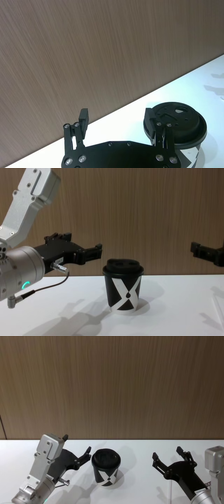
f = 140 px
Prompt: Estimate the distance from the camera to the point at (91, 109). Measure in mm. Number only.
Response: 403

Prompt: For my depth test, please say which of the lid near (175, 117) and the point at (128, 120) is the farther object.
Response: point at (128, 120)

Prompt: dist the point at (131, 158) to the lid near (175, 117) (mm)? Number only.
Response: 119

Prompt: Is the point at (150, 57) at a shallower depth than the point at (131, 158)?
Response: No

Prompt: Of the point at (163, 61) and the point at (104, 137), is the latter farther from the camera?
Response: No

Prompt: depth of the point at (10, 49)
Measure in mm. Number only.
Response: 280

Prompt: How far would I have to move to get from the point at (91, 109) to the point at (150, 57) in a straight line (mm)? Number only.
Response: 246

